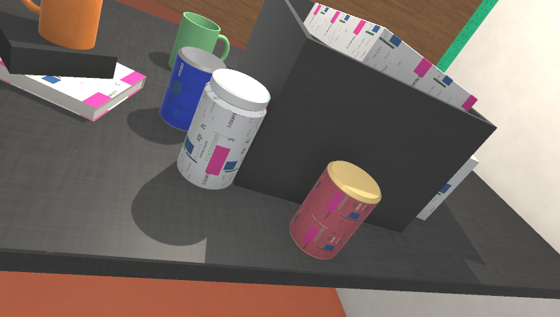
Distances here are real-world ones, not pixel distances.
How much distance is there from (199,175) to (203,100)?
94 millimetres

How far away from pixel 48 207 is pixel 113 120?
17.8cm

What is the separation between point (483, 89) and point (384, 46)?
85.4 cm

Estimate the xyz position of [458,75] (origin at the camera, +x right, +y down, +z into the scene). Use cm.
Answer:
(62.0, -28.8, 118.6)

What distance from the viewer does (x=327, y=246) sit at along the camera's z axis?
41.8 centimetres

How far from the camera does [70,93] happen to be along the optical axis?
441 mm

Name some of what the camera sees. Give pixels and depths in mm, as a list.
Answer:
- jar (222, 129): 390 mm
- can (187, 86): 482 mm
- box (384, 53): 429 mm

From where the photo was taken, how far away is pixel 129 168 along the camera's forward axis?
41.3cm

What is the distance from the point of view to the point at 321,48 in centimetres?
37.9

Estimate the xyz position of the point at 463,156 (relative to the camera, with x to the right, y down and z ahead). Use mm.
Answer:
(265, -2, 493)

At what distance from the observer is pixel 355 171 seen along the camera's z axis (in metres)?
0.423

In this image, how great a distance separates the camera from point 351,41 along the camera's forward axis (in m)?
0.473

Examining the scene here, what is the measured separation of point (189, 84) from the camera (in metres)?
0.481

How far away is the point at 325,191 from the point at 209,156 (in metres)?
0.144

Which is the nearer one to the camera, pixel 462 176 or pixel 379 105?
pixel 379 105

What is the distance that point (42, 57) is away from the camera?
1.407ft

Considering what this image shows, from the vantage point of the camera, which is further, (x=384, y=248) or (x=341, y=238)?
(x=384, y=248)
